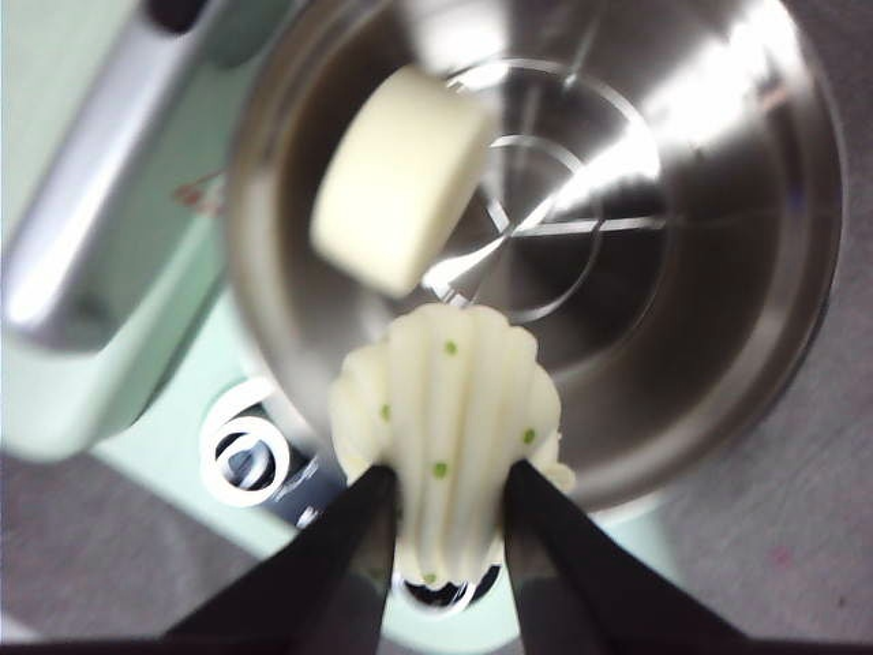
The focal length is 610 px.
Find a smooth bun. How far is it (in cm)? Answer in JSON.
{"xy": [403, 179], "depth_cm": 16.5}
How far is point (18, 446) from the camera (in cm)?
22.8
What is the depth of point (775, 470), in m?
0.299
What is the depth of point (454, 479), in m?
0.116
